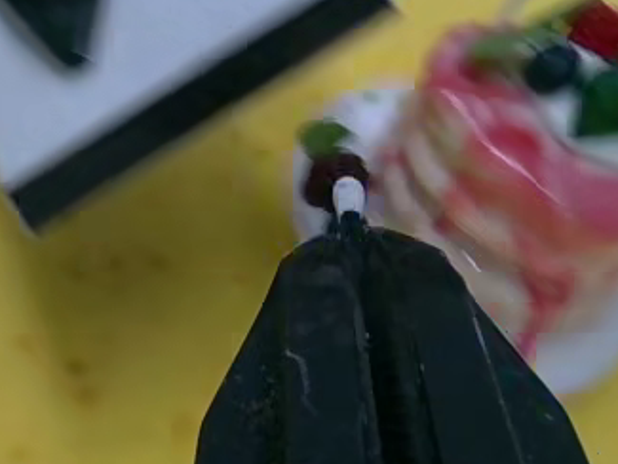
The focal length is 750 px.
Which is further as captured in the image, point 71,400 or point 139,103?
point 71,400

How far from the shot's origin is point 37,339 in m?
0.197

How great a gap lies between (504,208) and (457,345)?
142 millimetres

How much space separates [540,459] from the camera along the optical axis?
0.209 ft

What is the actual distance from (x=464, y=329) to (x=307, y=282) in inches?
0.67

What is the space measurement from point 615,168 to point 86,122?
135mm

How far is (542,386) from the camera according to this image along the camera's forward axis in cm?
7.0

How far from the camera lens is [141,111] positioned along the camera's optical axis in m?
0.143

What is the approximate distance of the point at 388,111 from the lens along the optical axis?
261 mm

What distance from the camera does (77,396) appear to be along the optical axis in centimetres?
19.4

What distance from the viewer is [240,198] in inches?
9.61

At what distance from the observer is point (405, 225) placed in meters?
0.230

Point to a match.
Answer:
(345, 194)

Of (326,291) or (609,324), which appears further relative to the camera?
(609,324)

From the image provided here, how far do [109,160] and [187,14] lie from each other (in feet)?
0.110

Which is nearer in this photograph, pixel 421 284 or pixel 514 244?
pixel 421 284

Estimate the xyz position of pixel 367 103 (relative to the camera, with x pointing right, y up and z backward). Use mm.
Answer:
(21, 47, -265)

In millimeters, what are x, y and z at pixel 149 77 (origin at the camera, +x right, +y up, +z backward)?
(-31, 30, -141)
